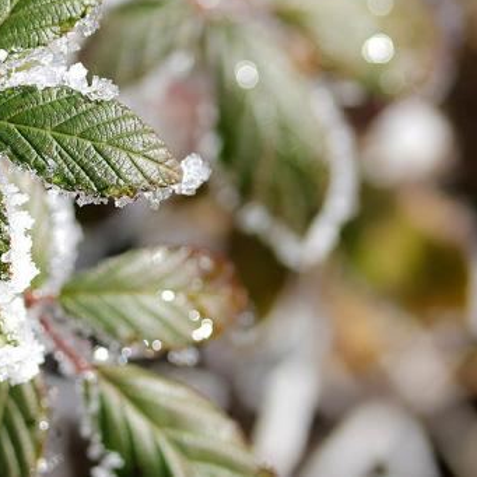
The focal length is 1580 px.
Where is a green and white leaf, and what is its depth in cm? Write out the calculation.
Position in the image: (280, 141)
Edge pixels: (235, 21), (319, 256)
Apparent span = √((319 − 235)² + (256 − 21)²) = 250 px
True span ≈ 5.2 cm
Depth = focal length × true span ÷ apparent span = 1580 × 5.2 ÷ 250 = 32.9 cm
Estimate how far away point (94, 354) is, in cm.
27.7
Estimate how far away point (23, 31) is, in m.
0.247
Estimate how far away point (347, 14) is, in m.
0.343
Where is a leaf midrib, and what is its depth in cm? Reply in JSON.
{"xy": [70, 136], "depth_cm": 24.2}
